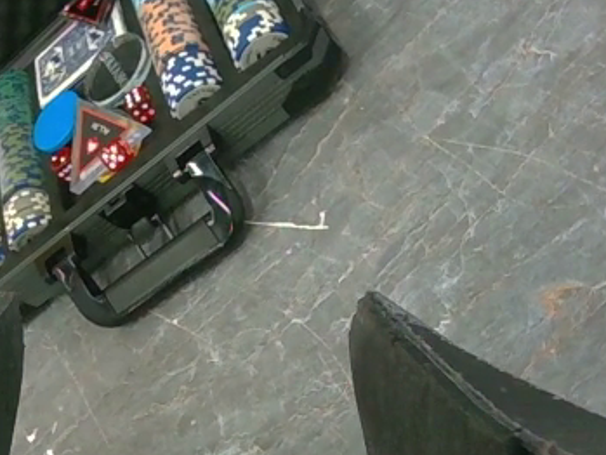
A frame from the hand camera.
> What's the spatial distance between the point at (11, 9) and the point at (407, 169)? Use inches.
14.6
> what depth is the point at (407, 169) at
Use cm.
43.2
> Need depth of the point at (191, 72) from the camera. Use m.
0.468
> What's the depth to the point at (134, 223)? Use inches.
19.4
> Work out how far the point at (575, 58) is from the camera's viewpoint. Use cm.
40.7
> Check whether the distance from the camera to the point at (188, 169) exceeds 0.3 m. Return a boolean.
true
